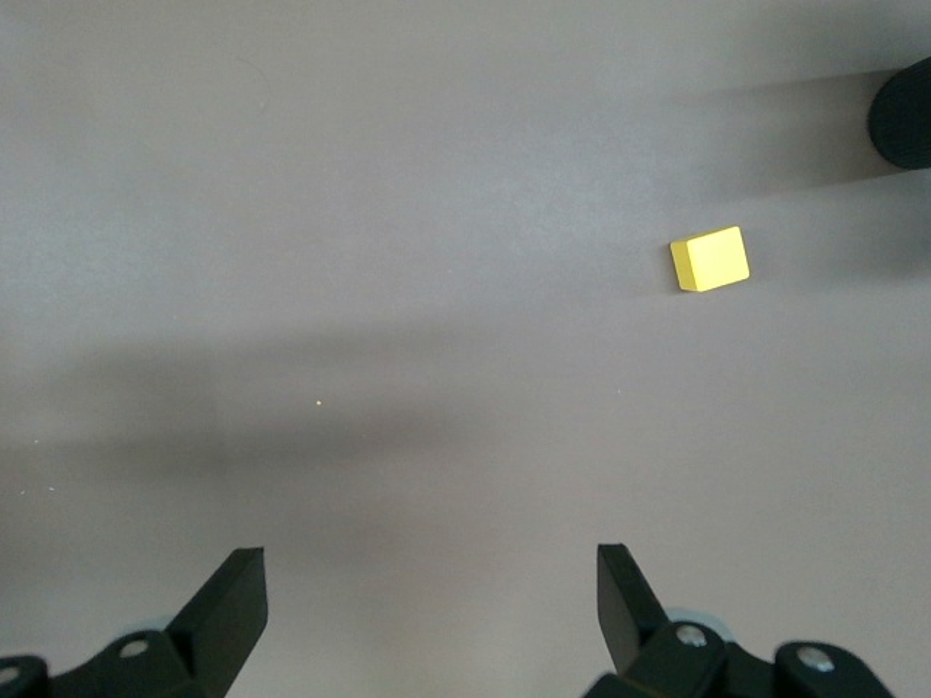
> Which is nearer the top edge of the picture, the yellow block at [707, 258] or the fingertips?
the yellow block at [707, 258]
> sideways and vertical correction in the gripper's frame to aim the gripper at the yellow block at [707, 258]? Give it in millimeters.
233 millimeters to the right, then 104 millimeters up
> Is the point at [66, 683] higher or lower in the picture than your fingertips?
lower
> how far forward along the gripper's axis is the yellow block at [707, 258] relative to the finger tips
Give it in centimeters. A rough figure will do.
36 centimeters
